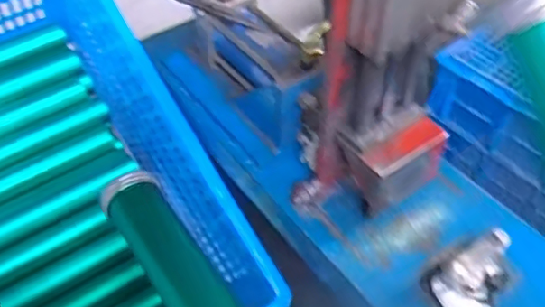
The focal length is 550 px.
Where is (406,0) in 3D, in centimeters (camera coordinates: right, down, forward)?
(10.1, -11.6, 41.6)

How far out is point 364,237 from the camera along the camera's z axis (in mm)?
586

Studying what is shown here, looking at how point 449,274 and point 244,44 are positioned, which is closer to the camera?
point 449,274

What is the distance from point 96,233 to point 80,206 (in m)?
0.051

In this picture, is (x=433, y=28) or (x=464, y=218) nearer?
(x=433, y=28)

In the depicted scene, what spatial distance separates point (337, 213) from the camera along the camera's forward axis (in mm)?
607

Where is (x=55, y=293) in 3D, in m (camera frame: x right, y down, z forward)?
(-0.333, 0.213, 0.832)

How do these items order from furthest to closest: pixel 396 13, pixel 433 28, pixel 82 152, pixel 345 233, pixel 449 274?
pixel 82 152
pixel 345 233
pixel 449 274
pixel 433 28
pixel 396 13

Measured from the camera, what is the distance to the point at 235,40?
69.4cm

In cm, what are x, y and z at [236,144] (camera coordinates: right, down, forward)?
(-4.4, -1.2, 67.0)

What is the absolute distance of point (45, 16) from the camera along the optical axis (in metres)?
0.987

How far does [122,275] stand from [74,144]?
0.251m

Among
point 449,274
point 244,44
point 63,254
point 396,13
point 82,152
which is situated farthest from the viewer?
point 82,152

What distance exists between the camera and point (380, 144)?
22.07 inches

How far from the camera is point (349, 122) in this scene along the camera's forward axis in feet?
1.760

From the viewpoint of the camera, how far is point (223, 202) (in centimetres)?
79.3

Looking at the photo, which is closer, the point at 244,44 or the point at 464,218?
the point at 464,218

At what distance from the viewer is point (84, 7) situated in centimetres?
93.3

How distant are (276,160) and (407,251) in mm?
180

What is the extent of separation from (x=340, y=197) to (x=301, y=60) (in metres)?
0.157

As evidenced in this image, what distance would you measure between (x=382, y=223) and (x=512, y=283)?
0.137 m

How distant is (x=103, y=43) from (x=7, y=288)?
42.9 centimetres

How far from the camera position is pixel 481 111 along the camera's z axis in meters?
0.947
